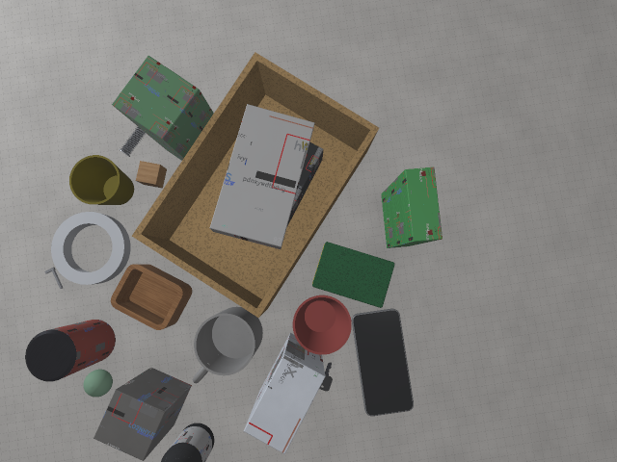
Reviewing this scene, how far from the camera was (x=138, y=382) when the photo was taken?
59.5cm

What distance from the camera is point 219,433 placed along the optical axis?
662mm

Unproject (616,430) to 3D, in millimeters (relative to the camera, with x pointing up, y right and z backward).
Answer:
(-308, 474, -663)

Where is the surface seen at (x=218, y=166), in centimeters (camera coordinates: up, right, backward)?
(10.5, -14.6, -69.6)

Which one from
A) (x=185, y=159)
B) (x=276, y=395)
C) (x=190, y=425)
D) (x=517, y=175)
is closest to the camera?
(x=276, y=395)

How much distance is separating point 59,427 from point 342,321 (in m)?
0.469

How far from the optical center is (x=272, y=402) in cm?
50.1

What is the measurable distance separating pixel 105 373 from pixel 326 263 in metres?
0.371

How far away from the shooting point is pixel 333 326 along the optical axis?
66.7 centimetres

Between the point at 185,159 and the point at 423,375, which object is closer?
the point at 185,159

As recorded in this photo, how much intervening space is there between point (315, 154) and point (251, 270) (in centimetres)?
20.9

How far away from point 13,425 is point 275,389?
46.2 cm

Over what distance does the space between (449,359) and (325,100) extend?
436 mm

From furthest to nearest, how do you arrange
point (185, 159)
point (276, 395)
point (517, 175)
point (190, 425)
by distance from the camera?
1. point (517, 175)
2. point (190, 425)
3. point (185, 159)
4. point (276, 395)

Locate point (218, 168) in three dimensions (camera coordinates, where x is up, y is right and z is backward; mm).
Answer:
(100, -146, -695)

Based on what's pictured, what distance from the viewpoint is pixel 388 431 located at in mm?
663

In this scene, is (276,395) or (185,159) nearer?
(276,395)

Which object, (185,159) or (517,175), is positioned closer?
(185,159)

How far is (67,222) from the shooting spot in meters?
0.667

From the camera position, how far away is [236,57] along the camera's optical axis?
714mm

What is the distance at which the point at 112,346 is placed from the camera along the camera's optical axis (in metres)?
0.661

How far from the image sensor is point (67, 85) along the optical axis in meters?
0.710

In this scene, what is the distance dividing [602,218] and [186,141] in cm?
65.1
